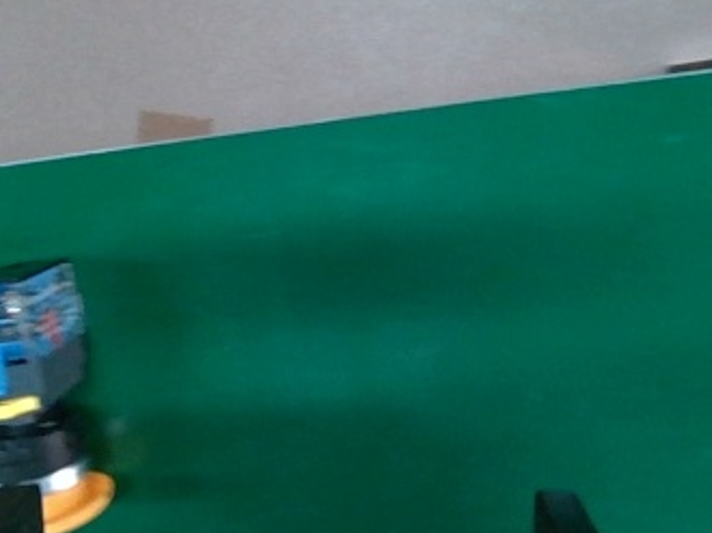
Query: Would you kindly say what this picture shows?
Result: The picture shows a mostly bare green surface with a dark and blue object with an orange rounded part at the left edge.
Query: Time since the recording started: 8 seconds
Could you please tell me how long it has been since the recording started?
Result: It has been 8 seconds since the recording started.
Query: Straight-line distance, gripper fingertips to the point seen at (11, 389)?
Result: 103mm.
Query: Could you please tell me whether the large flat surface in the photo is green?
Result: Yes, the large flat surface is green.
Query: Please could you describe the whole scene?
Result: A broad green surface fills most of the view, with a pale grey area beyond its edge that has a brownish patch on it. At the left is a partly visible object with blue, black, yellow and silver areas and an orange rounded part at its lower end. Dark tips, probably the gripper's, show at the bottom of the frame.
